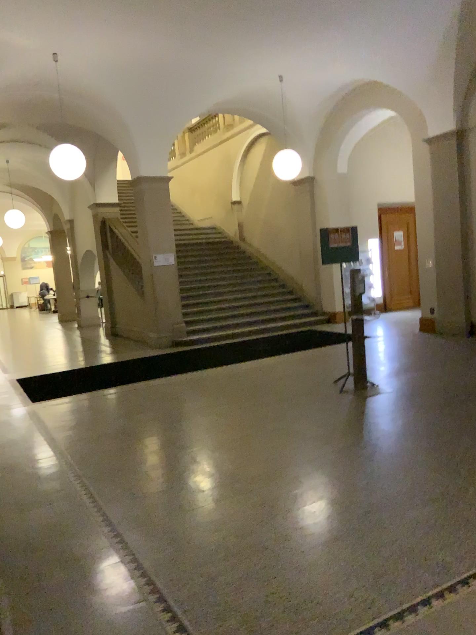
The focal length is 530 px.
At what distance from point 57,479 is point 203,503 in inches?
50.0

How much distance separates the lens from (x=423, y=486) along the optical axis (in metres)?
3.34

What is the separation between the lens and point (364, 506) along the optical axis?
3.13 m

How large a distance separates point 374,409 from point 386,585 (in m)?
2.65

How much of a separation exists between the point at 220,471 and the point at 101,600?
1.50 metres

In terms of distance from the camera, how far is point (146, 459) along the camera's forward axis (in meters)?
4.18

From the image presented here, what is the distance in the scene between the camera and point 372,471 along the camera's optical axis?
362cm

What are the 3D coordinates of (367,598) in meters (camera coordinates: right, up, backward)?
(0.57, -1.25, -2.31)

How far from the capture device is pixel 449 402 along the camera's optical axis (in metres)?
4.94

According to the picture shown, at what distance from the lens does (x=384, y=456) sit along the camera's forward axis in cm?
386

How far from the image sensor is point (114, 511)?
3.31 meters

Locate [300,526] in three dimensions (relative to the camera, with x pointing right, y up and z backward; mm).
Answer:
(353, -1205, -2963)

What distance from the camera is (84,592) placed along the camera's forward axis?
8.18 feet

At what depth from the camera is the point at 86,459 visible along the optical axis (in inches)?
168

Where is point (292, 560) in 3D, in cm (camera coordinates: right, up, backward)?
(28, -124, -263)
